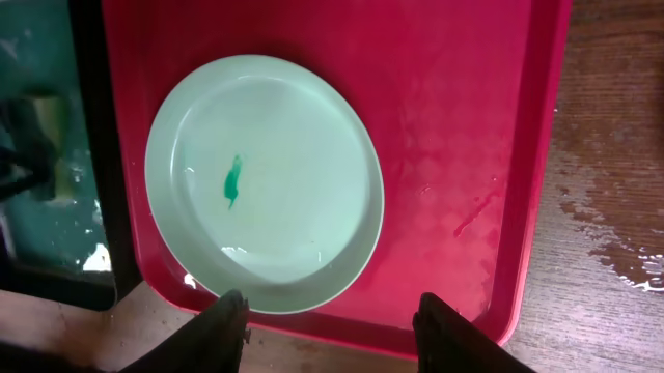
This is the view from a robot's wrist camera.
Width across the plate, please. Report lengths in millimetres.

192 mm.

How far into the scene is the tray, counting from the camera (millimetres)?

213 mm.

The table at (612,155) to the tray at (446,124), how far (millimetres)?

94 mm.

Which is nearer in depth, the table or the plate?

The table.

